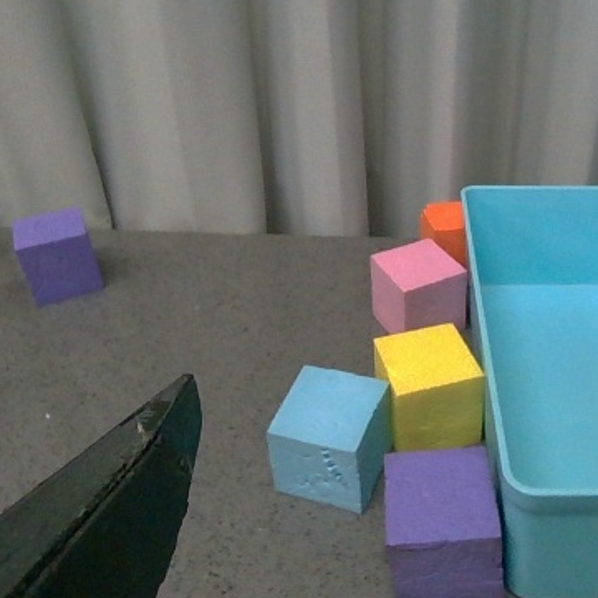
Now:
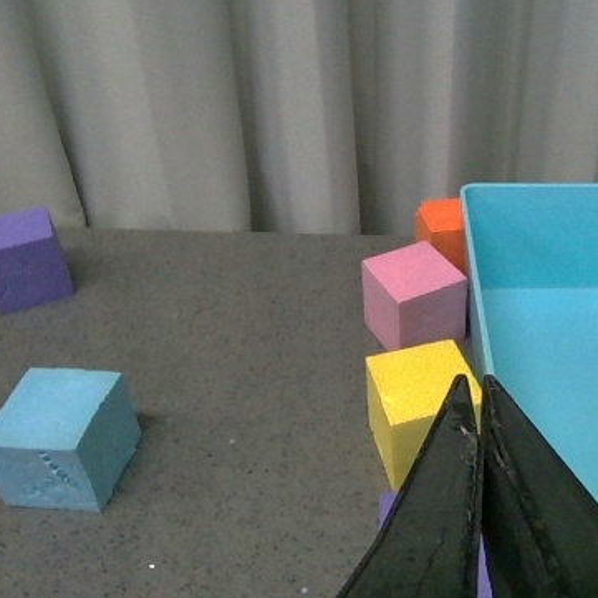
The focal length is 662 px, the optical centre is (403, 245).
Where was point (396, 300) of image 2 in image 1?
[402, 290]
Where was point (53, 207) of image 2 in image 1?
[84, 209]
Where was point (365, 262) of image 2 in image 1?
[373, 257]
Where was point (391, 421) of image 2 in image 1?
[397, 392]
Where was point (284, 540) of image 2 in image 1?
[299, 500]
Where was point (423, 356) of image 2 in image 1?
[426, 338]
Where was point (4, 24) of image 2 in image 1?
[44, 39]
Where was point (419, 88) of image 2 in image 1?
[424, 99]
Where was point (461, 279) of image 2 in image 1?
[462, 271]
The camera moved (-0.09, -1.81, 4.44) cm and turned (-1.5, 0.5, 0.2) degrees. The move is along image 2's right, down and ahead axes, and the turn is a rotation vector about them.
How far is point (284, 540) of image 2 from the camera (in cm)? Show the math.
Same point in image 1: (299, 500)
Lens distortion: small
With the camera's turn undone = (299, 500) rotated by (1.5, -0.5, -0.2) degrees = (295, 481)
Shift in y = 481 - 540 = -59 px
Pixels from centre = 481 - 245 = 236 px
Depth = (focal length * move down - pixels from centre * move ahead) / shift = (662 * (-1.81) - 236 * 4.44) / (-59) = (-1198.22 - 1047.84) / (-59) = -2246.06 / (-59) = 38.1 cm
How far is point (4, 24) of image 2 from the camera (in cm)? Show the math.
Same point in image 1: (44, 39)
Lens distortion: small
With the camera's turn undone = (44, 39) rotated by (1.5, -0.5, -0.2) degrees = (33, 20)
Shift in x = 33 - 4 = 29 px
Pixels from centre = 33 - 403 = -370 px
Depth = (focal length * move right - pixels from centre * move ahead) / shift = (662 * (-0.09) - (-370) * 4.44) / 29 = (-59.58 - (-1642.8)) / 29 = 1583.22 / 29 = 54.6 cm
